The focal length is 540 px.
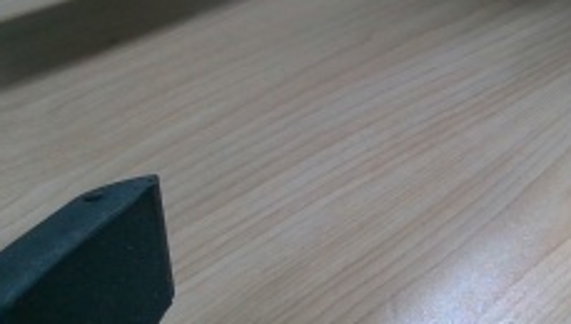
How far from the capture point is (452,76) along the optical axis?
18.2 centimetres

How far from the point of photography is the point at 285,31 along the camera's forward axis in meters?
0.224

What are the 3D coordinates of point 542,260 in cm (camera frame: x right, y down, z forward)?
(5.8, 2.3, 11.6)

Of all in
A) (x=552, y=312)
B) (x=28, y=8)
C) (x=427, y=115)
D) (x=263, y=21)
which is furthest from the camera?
(x=28, y=8)

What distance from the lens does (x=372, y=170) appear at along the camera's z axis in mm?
150

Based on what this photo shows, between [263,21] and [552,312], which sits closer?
[552,312]

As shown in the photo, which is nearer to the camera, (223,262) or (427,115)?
(223,262)

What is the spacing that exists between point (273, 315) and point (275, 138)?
0.064 metres

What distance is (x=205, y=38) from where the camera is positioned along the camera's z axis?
0.228 m

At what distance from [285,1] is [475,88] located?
0.108 meters

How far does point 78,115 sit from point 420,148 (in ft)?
0.378

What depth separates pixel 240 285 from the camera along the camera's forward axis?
0.413ft

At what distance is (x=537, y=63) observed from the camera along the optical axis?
0.180 metres

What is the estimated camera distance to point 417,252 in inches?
4.89

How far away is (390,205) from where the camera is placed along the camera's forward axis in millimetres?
138

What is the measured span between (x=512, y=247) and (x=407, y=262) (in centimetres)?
2.5

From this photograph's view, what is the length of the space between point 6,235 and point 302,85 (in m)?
0.097

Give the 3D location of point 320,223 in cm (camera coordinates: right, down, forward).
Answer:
(0.9, 1.5, 13.7)

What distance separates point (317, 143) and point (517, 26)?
10.3cm

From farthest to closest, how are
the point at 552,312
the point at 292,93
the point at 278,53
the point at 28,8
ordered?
1. the point at 28,8
2. the point at 278,53
3. the point at 292,93
4. the point at 552,312

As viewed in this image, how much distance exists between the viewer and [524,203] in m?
0.131

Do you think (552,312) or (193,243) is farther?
(193,243)

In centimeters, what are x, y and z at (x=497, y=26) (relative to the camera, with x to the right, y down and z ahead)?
(8.4, -5.4, 20.5)
